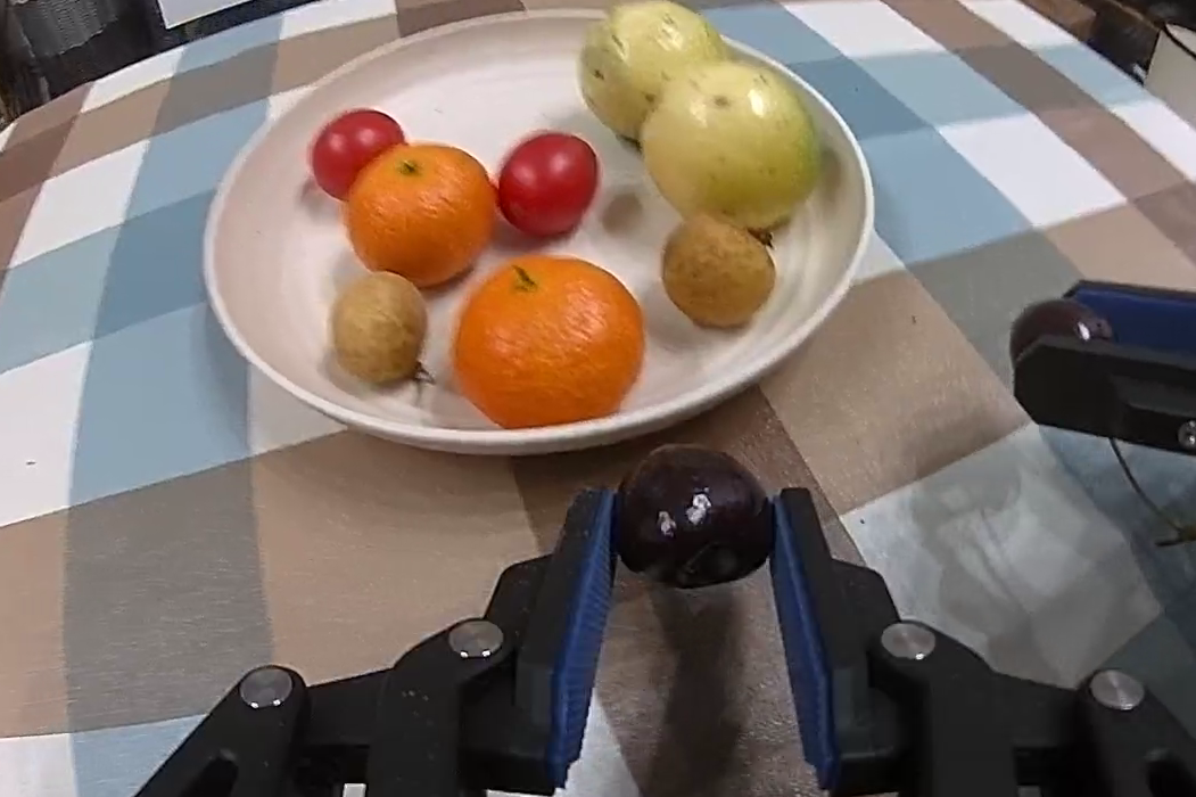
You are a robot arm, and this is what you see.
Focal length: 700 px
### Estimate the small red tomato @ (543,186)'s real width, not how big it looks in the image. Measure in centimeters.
2.7 centimetres

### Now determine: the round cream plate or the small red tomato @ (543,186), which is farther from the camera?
The round cream plate

